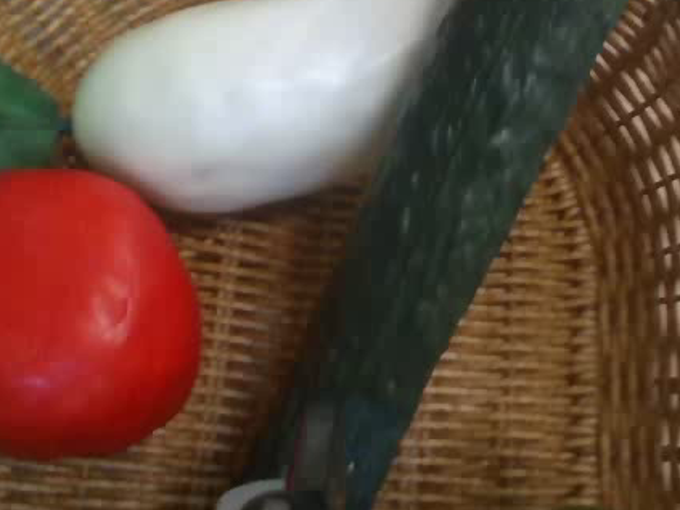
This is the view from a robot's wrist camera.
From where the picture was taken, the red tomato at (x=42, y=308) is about 22.6cm away.
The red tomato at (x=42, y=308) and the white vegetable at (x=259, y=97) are 7.4cm apart.
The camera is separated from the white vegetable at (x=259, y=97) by 24.7cm.
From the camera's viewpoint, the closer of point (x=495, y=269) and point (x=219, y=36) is point (x=219, y=36).
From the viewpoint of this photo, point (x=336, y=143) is 25.5cm away.
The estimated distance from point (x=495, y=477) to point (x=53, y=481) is 12.4cm.
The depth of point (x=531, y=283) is 29.1cm.
